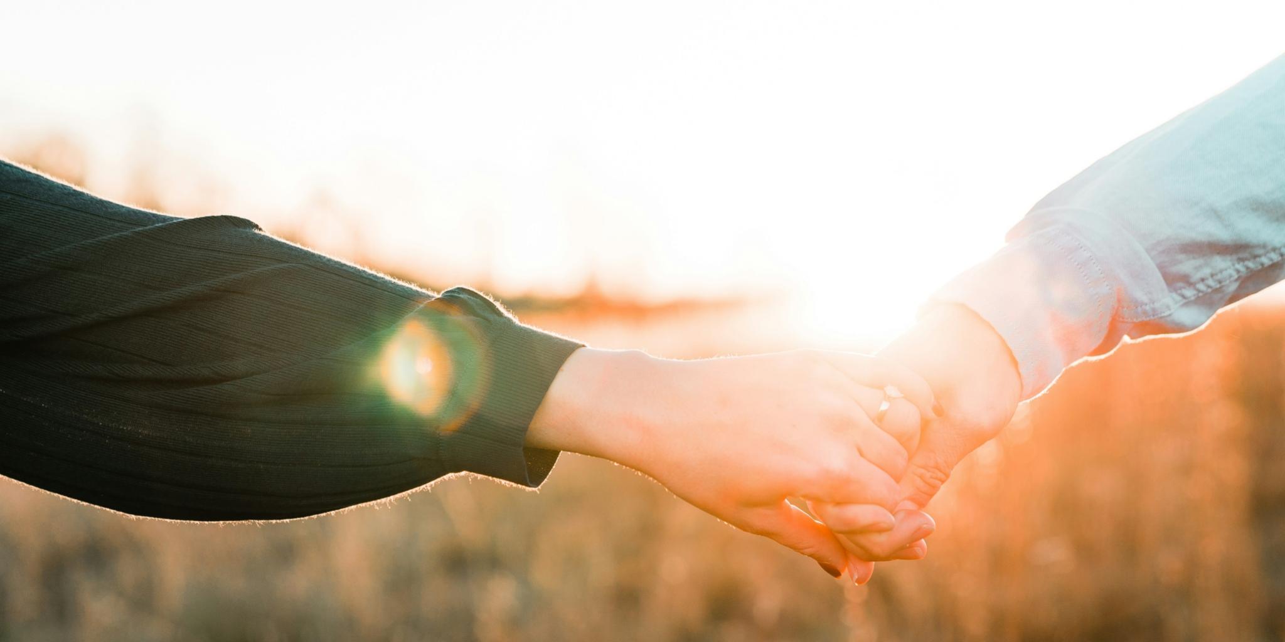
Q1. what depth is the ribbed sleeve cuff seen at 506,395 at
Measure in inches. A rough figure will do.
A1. Around 22 in.

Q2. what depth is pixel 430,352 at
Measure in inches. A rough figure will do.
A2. Around 22 in.

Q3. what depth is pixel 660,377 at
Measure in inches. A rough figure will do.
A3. Around 24 in.

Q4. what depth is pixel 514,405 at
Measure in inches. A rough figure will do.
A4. Around 22 in.

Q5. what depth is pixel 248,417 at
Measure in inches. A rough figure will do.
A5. Around 21 in.

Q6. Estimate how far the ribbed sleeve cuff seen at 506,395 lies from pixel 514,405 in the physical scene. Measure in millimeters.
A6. Around 7 mm.

